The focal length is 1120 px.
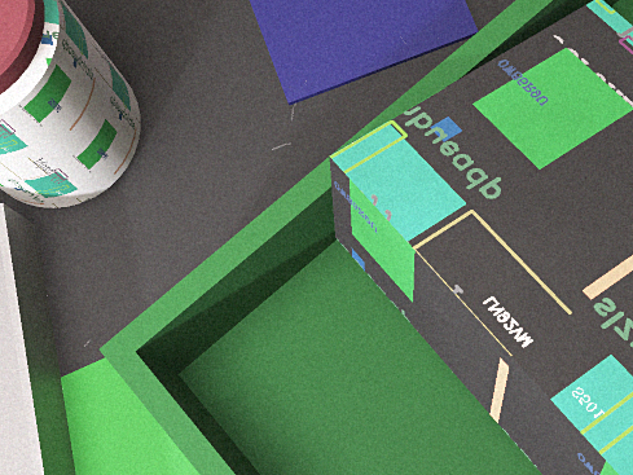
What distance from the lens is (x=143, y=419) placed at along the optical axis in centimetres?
56.1

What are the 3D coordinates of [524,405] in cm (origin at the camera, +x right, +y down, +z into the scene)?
(8.2, 6.6, 43.4)

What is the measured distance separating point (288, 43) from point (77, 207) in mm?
140

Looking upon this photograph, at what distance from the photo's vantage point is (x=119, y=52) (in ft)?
2.020

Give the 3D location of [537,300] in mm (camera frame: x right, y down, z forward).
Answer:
(86, 25, 432)

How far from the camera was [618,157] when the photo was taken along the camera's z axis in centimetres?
46.8

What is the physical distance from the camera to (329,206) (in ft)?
1.703

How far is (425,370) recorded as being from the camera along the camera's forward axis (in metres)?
0.545

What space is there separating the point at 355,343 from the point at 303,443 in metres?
0.054

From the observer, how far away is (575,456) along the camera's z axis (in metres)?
0.417

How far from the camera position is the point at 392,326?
1.813 feet

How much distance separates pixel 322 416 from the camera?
546 millimetres

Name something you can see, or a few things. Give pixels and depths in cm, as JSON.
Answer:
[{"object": "box", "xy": [625, 276], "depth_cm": 43.6}]
